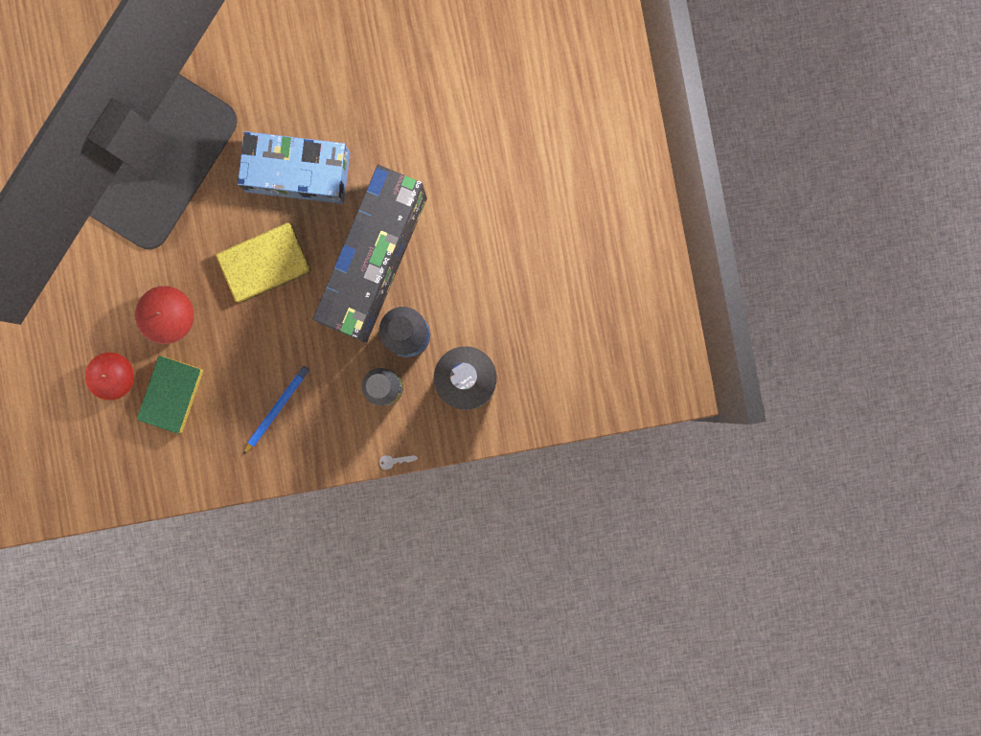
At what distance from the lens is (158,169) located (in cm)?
222.7

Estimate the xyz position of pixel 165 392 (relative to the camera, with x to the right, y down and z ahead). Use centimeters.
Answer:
(-42.0, 3.2, 220.7)

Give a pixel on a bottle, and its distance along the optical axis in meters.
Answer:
(404, 332), 2.056 meters

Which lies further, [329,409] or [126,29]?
[329,409]

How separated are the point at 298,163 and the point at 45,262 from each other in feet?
1.101

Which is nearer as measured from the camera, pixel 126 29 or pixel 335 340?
pixel 126 29

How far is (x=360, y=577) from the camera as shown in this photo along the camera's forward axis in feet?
9.731

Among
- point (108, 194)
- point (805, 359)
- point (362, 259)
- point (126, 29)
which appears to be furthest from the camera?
point (805, 359)

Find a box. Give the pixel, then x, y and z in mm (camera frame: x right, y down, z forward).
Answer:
[293,167], at (-249, -254, 2162)

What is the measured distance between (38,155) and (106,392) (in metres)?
0.427

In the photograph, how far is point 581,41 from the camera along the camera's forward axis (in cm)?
224.7

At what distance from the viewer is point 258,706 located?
2.961m

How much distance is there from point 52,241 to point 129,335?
0.676 ft

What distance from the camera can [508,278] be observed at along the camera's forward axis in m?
2.240

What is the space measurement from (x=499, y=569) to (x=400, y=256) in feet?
3.006

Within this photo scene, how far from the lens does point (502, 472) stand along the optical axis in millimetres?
2970

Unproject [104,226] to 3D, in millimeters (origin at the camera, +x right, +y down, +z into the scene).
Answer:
(-506, -185, 2242)

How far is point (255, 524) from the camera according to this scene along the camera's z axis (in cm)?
296.8

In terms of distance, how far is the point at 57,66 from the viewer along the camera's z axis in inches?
88.45
